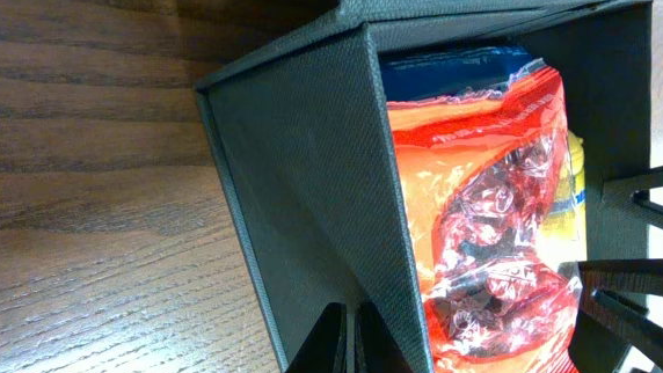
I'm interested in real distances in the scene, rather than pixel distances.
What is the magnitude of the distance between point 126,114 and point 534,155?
13.2 centimetres

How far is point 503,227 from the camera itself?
121mm

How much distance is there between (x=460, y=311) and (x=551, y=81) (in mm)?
90

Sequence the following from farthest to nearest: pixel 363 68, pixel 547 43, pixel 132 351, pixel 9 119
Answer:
pixel 547 43, pixel 132 351, pixel 9 119, pixel 363 68

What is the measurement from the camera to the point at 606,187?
0.204 m

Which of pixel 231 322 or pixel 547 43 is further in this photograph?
pixel 547 43

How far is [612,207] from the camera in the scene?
205 mm

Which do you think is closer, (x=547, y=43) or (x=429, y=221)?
(x=429, y=221)

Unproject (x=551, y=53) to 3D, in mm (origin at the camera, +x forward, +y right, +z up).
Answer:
(206, 124, 75)

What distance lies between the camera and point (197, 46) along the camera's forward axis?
0.127 meters

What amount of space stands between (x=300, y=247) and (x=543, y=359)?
0.108 m

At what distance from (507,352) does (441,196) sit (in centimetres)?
6.5

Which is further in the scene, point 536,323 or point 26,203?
point 536,323

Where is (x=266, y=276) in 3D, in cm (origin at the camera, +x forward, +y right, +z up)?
(14.0, -2.4, -3.3)

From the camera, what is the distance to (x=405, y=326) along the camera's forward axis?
85 millimetres

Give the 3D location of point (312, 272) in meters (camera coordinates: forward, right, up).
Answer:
(0.111, -0.005, -0.025)

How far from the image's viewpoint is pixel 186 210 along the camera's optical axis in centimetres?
12.9

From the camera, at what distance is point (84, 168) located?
0.363ft

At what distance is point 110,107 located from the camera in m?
0.114

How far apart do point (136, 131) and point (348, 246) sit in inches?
3.00

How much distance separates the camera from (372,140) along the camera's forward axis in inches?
2.87

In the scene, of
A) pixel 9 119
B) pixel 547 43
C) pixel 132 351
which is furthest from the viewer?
pixel 547 43
